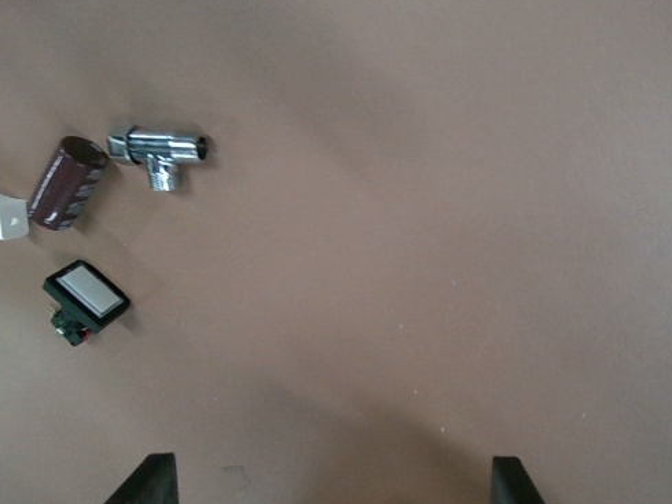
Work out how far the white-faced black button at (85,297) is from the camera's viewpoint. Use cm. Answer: Roughly 37.1cm from the viewpoint.
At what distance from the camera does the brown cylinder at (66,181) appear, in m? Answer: Looks like 0.341m.
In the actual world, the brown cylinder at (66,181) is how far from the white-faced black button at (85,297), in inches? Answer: Roughly 3.2in in a straight line.
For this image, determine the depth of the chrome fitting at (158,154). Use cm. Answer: Maybe 32.4cm.
